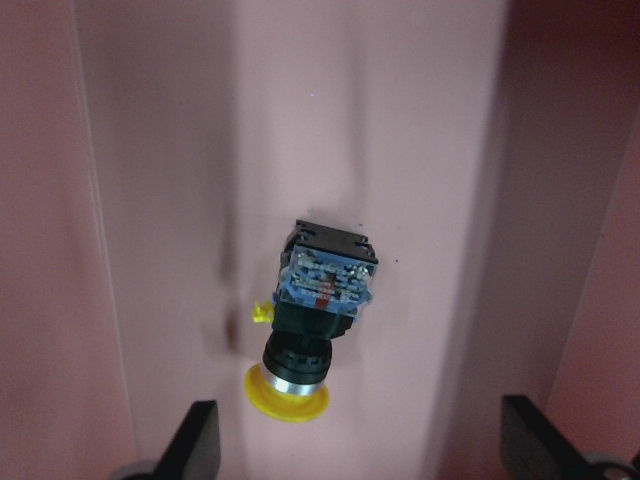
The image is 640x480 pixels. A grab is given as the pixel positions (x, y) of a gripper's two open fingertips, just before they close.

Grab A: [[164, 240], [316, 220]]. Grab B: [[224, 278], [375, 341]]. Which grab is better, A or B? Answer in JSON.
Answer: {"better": "B", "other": "finger_hits_object"}

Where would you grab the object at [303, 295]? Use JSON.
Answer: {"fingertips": [[244, 299], [363, 324]]}

